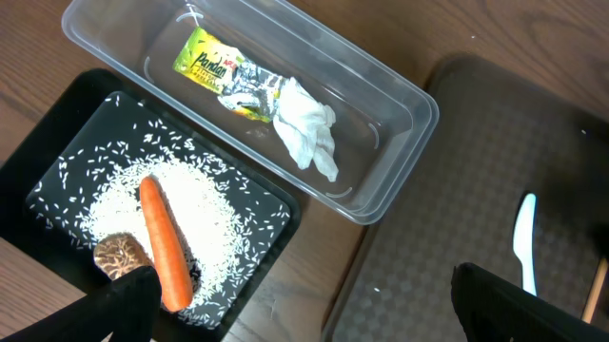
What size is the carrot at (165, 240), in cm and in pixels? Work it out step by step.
True size ~ 14.1 cm
Opposite edges: (152, 178), (180, 308)
Apparent size = sqrt((180 - 152)**2 + (308 - 178)**2) = 133 px
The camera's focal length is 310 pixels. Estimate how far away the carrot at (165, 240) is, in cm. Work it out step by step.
Distance from the camera = focal length * true size / apparent size = 310 * 14.1 / 133 = 32.9 cm
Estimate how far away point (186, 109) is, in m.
0.287
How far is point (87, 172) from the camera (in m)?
0.336
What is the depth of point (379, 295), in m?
0.347
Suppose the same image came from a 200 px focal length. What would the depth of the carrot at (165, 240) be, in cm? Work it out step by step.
Distance from the camera = focal length * true size / apparent size = 200 * 14.1 / 133 = 21.2 cm
